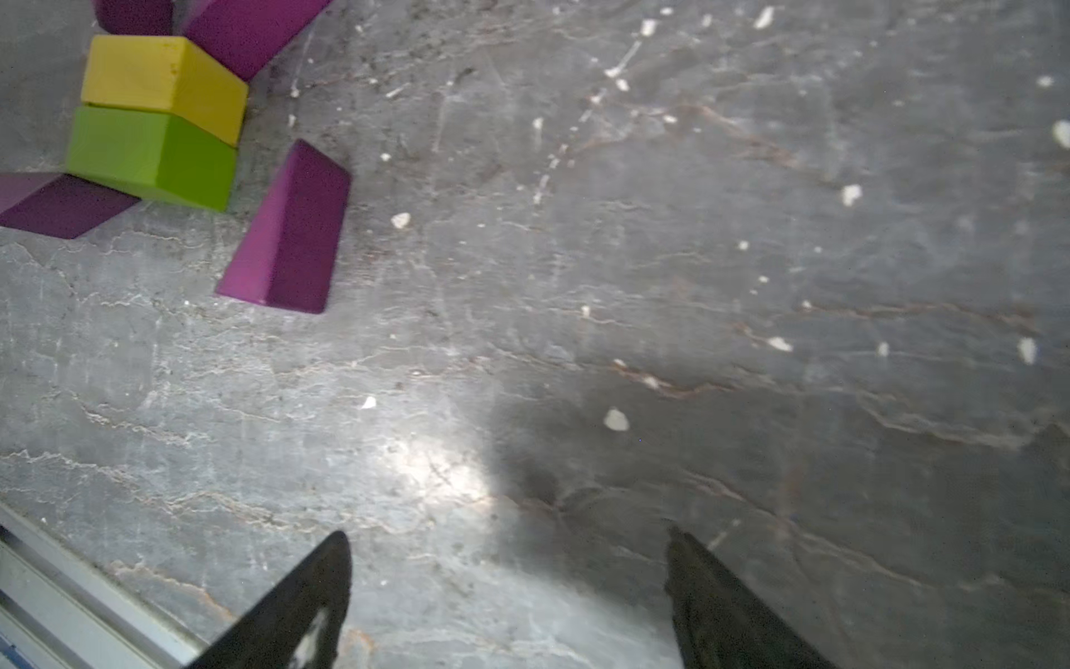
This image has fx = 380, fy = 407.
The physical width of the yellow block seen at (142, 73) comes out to 2.9cm.
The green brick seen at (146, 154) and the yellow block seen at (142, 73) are 3.4cm apart.
